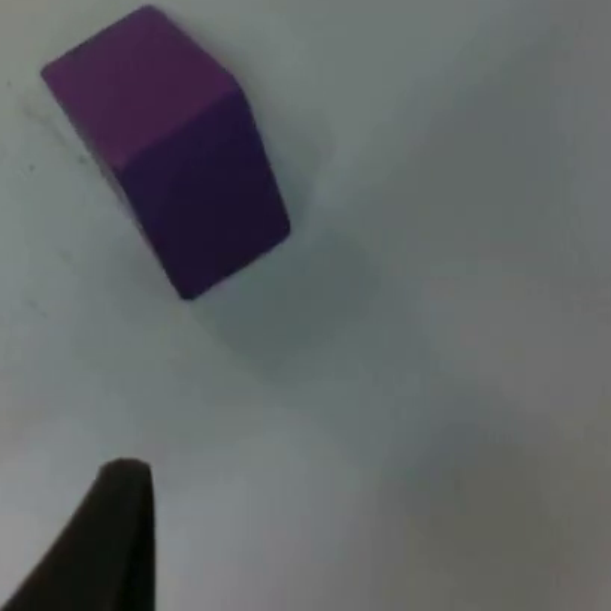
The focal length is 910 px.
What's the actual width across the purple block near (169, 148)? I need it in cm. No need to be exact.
3 cm
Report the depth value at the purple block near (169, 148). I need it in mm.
169 mm
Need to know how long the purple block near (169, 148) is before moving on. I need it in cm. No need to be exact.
6 cm
